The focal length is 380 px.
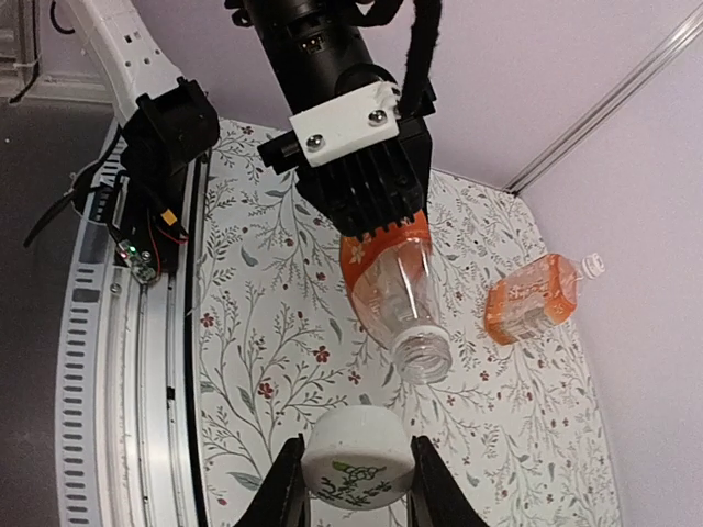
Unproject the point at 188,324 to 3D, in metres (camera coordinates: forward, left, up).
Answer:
(0.349, 0.166, -0.063)

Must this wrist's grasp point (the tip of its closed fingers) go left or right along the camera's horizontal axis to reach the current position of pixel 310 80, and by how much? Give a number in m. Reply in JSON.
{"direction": "left", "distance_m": 0.024}

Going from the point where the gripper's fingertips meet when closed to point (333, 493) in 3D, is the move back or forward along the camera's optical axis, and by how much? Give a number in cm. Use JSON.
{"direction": "back", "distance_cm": 2.8}

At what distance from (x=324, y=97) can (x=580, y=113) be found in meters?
0.745

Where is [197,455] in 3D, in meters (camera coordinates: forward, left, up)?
(0.291, 0.143, -0.177)

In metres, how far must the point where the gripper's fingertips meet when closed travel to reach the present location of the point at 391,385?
0.345

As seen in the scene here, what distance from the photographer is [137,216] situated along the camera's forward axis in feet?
1.188

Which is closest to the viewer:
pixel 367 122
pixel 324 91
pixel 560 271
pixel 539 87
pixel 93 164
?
pixel 367 122

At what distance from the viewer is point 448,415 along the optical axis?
43.8 cm

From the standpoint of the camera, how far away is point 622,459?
1.769ft

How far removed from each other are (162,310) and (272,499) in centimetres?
32.9

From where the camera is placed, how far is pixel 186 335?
0.343m

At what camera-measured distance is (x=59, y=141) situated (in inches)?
14.17

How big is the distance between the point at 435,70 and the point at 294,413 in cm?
54.8

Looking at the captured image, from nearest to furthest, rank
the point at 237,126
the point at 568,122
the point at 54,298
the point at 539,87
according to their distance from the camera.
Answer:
1. the point at 54,298
2. the point at 237,126
3. the point at 539,87
4. the point at 568,122

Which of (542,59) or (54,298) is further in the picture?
(542,59)

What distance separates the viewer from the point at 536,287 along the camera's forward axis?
0.488 meters

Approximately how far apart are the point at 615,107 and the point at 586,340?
0.507m

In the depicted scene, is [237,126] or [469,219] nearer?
[237,126]

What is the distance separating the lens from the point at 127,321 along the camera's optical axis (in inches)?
12.54

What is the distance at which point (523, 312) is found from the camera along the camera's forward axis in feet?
1.575

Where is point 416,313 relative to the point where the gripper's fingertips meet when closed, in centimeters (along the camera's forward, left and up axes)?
(9.0, -3.0, 2.7)

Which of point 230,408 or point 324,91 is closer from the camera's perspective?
point 324,91

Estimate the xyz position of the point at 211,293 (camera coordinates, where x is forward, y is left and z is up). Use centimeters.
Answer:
(37.7, 15.0, -3.4)

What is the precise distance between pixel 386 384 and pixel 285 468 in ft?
1.188

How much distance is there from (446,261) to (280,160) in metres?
0.426

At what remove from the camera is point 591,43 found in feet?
1.661
